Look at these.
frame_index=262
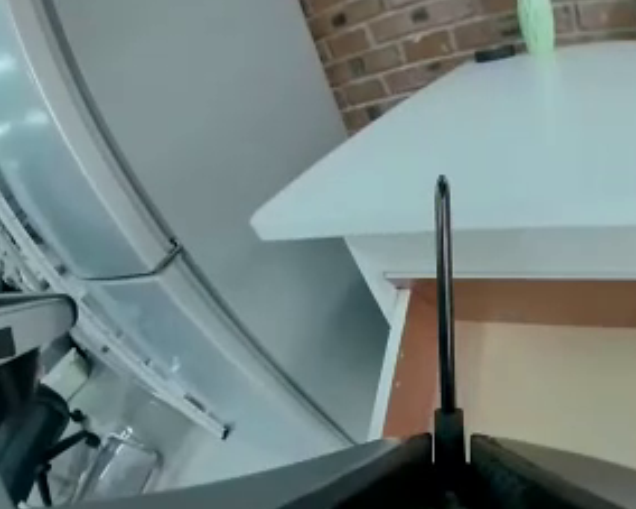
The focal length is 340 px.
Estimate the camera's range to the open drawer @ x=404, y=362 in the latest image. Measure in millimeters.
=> about 295 millimeters
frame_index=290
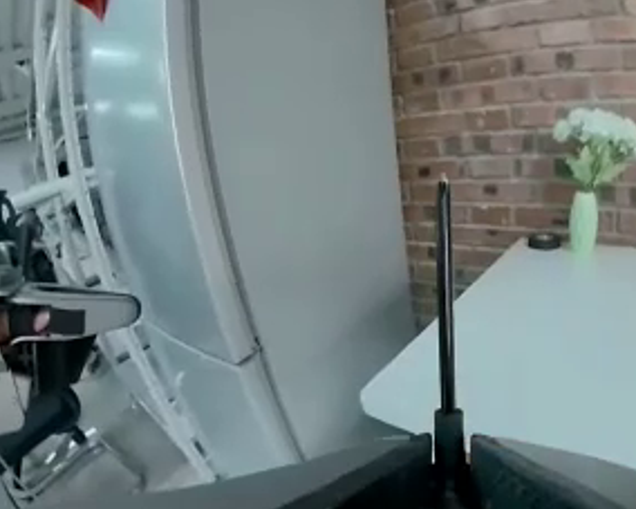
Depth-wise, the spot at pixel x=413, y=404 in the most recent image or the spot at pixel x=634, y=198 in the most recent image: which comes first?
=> the spot at pixel x=413, y=404 in the most recent image
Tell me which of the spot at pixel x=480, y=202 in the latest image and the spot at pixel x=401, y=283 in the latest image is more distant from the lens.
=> the spot at pixel x=401, y=283 in the latest image
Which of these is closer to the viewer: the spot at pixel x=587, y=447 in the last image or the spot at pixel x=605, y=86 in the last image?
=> the spot at pixel x=587, y=447 in the last image
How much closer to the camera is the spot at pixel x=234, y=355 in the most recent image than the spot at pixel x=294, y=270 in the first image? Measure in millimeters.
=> 119 millimeters
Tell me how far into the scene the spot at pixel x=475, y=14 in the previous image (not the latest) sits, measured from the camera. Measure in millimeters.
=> about 541 millimeters
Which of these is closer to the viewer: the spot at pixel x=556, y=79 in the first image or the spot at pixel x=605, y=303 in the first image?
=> the spot at pixel x=605, y=303 in the first image
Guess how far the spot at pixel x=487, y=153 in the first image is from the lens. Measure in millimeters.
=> about 181 millimeters
